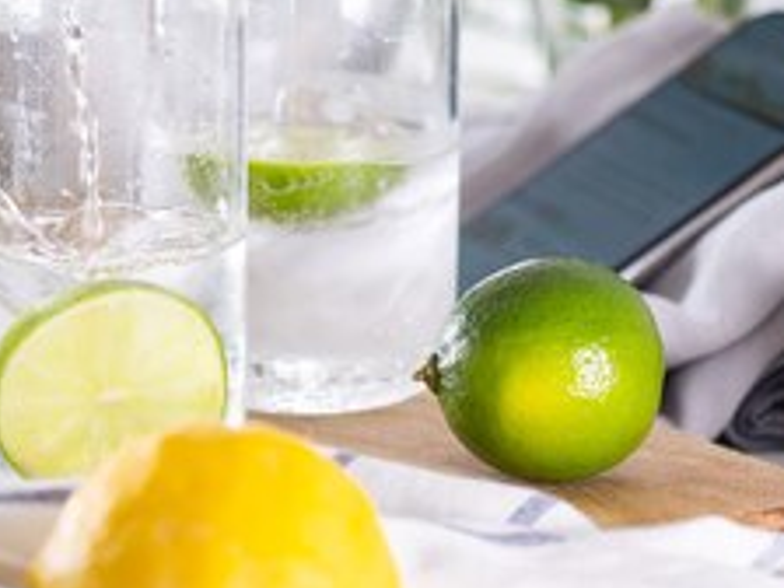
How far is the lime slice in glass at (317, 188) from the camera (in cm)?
117.2
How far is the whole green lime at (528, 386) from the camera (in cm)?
108.8
